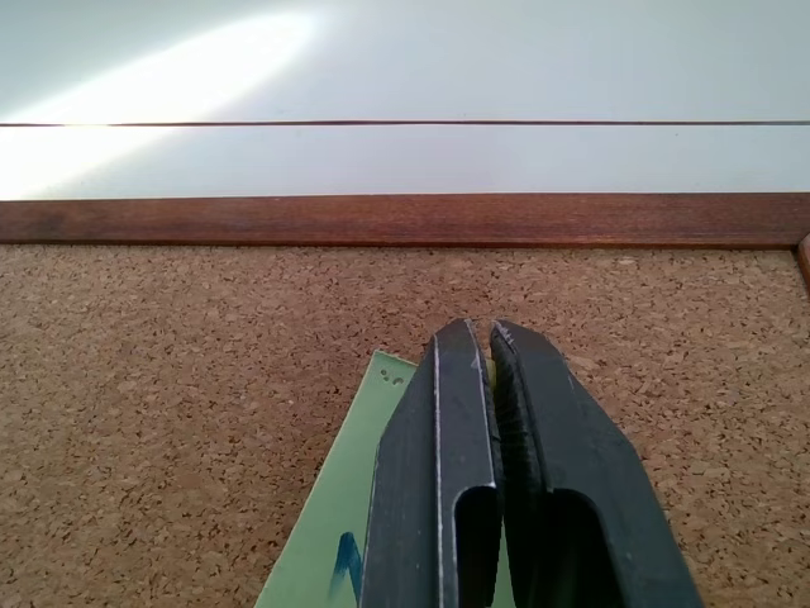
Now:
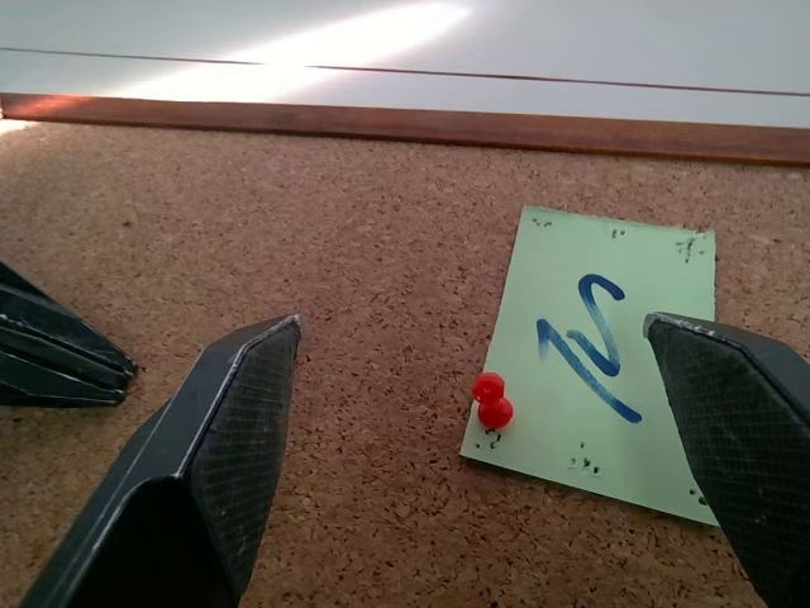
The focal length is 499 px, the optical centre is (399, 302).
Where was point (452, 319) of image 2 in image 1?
[214, 524]
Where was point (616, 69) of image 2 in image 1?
[449, 108]
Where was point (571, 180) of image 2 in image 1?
[374, 289]
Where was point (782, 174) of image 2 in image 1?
[614, 259]
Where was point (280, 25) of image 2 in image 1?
[77, 74]
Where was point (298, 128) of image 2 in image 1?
[66, 236]
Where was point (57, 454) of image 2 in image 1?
out of view
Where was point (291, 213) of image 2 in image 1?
[45, 367]
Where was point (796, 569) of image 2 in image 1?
on the gripper
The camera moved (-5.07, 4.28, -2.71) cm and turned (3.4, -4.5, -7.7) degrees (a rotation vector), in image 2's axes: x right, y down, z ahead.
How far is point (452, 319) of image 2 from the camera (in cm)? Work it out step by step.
In image 1: (214, 524)
Lens distortion: small
Corrected for the turn = (214, 524) rotated by (-3.4, 4.5, 7.7) degrees = (223, 529)
Shift in x = 223 - 452 = -229 px
Pixels from centre = 223 - 399 = -176 px
Depth = (focal length * move right - pixels from centre * move ahead) / shift = (499 * (-5.07) - (-176) * (-2.71)) / (-229) = (-2529.93 - 476.96) / (-229) = -3006.89 / (-229) = 13.1 cm
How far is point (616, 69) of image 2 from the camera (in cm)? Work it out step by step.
In image 1: (449, 108)
Lens distortion: small
Corrected for the turn = (449, 108) rotated by (-3.4, 4.5, 7.7) degrees = (511, 150)
Shift in x = 511 - 616 = -105 px
Pixels from centre = 511 - 399 = 112 px
Depth = (focal length * move right - pixels from centre * move ahead) / shift = (499 * (-5.07) - 112 * (-2.71)) / (-105) = (-2529.93 - (-303.52)) / (-105) = -2226.41 / (-105) = 21.2 cm
